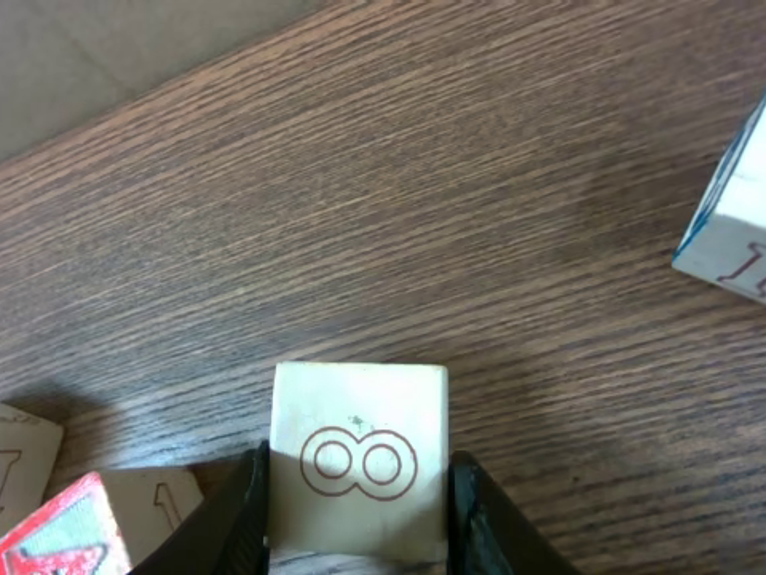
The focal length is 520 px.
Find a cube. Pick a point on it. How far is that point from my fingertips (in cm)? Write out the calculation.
Where the fingertips would meet: at (359, 475), depth ≈ 9.5 cm
Cube: at (358, 456), depth ≈ 8.8 cm
Forward = object depth - fingertip depth = 8.8 - 9.5 = -0.7 cm
Right of the fingertips ≈ 0.0 cm
Down from the fingertips ≈ -0.6 cm
Straight-line distance = √(forward² + right² + down²) = √((-0.7)² + 0.0² + (-0.6)²) = 0.9 cm
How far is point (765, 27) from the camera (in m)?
0.118
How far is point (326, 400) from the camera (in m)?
0.091
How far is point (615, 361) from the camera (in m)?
0.108
